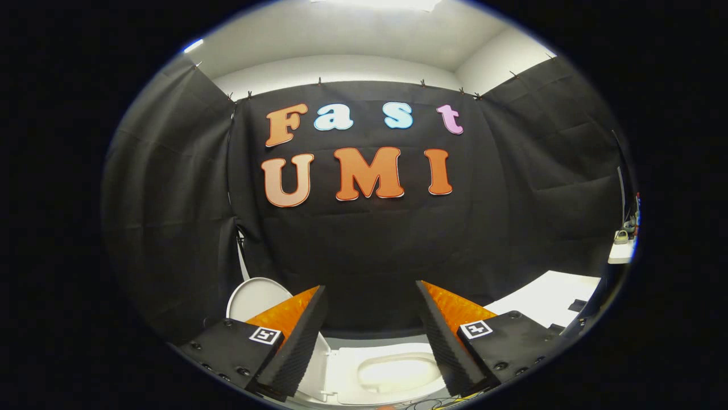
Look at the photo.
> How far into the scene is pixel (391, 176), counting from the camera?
41 inches
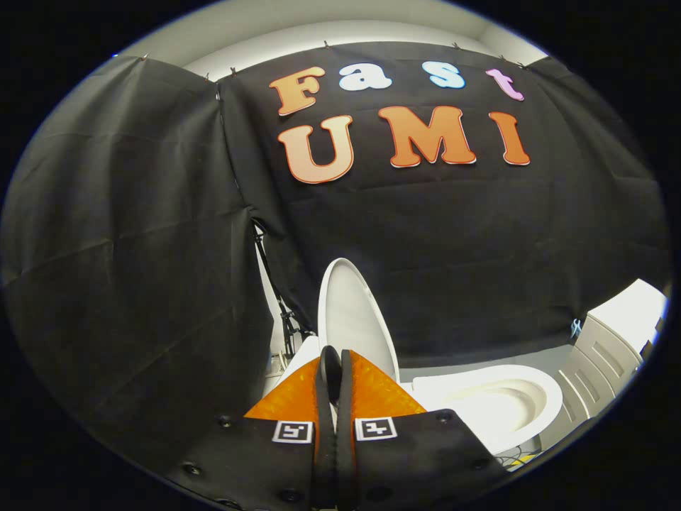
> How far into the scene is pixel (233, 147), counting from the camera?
35 inches
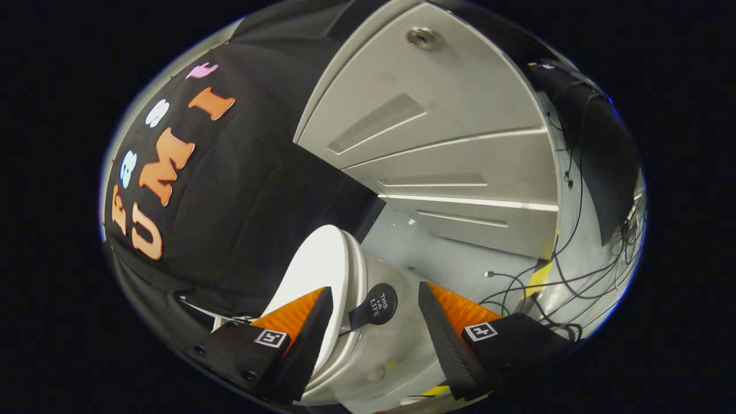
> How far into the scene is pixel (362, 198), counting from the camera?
51 inches
